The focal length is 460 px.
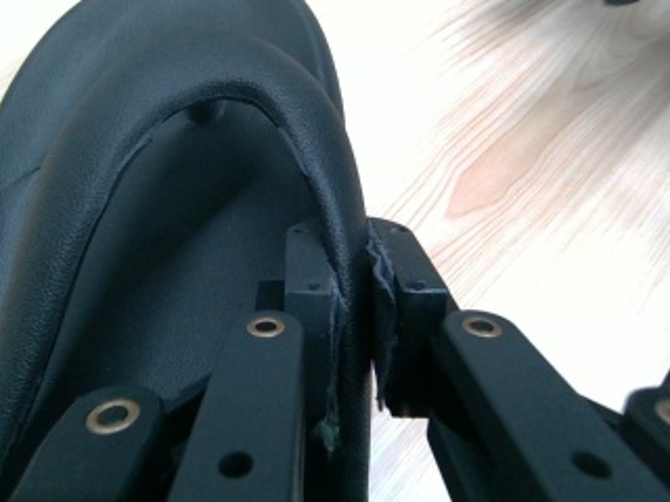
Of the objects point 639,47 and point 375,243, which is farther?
point 639,47

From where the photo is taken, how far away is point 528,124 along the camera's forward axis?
0.828 feet

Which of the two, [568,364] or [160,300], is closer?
[160,300]

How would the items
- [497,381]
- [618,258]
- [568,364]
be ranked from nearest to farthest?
[497,381] → [568,364] → [618,258]

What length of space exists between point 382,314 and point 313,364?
16 millimetres

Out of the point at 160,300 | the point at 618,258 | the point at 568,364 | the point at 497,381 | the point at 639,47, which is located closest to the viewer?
the point at 497,381

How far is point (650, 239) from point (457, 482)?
0.243 meters

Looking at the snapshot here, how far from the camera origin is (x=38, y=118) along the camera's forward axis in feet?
0.457

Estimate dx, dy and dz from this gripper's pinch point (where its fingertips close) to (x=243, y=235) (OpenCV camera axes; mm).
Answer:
(-26, -6, 13)

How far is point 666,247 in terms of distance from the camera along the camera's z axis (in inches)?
10.10

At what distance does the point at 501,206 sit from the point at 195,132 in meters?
0.159

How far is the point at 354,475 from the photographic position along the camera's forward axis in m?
0.091

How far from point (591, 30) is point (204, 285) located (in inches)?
11.77

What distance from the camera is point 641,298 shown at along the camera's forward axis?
0.240m

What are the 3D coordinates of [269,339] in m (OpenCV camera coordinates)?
(-0.010, 0.014, 0.069)

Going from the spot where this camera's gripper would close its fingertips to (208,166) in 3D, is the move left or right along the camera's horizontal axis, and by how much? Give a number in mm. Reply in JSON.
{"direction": "left", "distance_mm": 37}

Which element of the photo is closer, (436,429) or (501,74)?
(436,429)

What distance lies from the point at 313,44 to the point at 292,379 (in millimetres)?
156

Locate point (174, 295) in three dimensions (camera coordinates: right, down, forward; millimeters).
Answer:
(-45, 13, 123)

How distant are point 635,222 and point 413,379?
230mm

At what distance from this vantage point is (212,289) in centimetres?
12.3

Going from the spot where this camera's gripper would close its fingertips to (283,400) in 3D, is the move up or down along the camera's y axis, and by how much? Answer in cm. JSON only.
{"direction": "down", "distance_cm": 1.7}

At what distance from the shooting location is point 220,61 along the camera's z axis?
8.3 cm

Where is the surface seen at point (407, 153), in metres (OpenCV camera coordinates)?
(0.034, -0.046, 0.220)

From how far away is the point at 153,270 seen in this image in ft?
0.403

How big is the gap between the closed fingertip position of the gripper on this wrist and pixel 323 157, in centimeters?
3.3

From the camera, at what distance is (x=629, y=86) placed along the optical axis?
28.9cm
